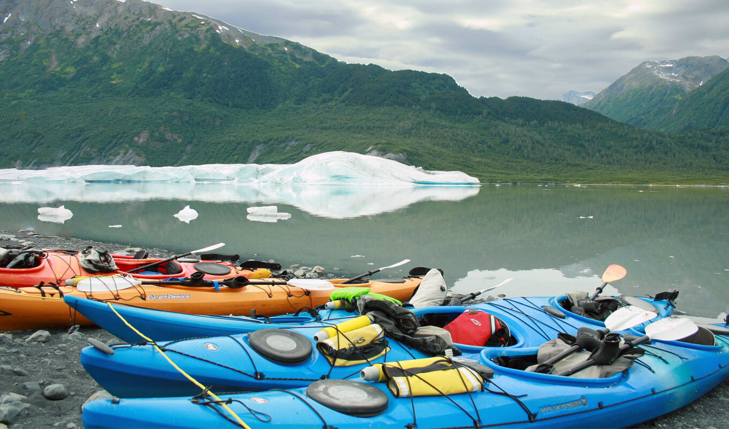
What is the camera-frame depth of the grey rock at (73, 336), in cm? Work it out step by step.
Opposite edges: (62, 334), (86, 337)
True span parallel to the image plane ≈ 25.4 cm
Apparent span = √((86 - 62)² + (337 - 334)²) = 24 px
Focal length ≈ 450 px
Distance = focal length × true span / apparent span = 450 × 25.4 / 24 = 476.2 cm
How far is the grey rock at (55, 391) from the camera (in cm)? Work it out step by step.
Opposite edges: (42, 391), (68, 391)
True span parallel to the image plane ≈ 19.0 cm
Apparent span = 68 - 42 = 26 px
Distance = focal length × true span / apparent span = 450 × 19.0 / 26 = 328.8 cm
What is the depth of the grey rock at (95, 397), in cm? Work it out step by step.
Opposite edges: (81, 406), (113, 396)
True span parallel to the image plane ≈ 24.7 cm
Apparent span = √((113 - 81)² + (406 - 396)²) = 34 px
Distance = focal length × true span / apparent span = 450 × 24.7 / 34 = 326.9 cm
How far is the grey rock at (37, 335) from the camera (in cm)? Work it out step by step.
Opposite edges: (25, 339), (50, 339)
True span parallel to the image plane ≈ 25.3 cm
Apparent span = 50 - 25 = 25 px
Distance = focal length × true span / apparent span = 450 × 25.3 / 25 = 455.4 cm
